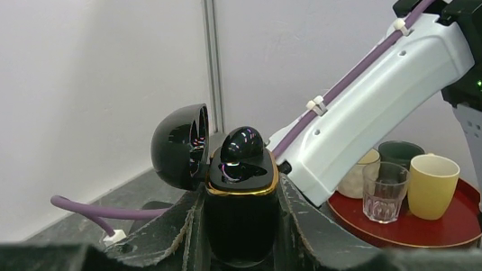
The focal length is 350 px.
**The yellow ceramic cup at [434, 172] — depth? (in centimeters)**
64.1 cm

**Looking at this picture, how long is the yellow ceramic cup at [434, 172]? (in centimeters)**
12.0 cm

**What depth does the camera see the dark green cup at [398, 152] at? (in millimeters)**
732 mm

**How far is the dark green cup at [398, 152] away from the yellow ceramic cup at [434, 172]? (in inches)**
4.0 in

